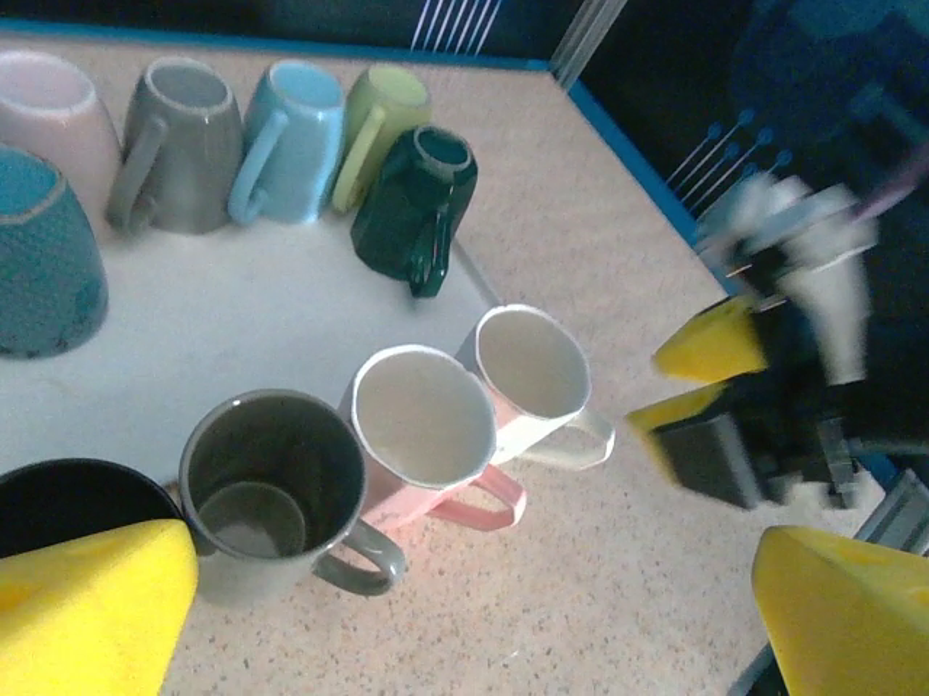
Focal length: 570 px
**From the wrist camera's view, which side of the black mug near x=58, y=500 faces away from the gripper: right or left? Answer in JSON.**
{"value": "left"}

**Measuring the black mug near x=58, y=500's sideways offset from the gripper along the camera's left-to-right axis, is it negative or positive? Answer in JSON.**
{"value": "negative"}

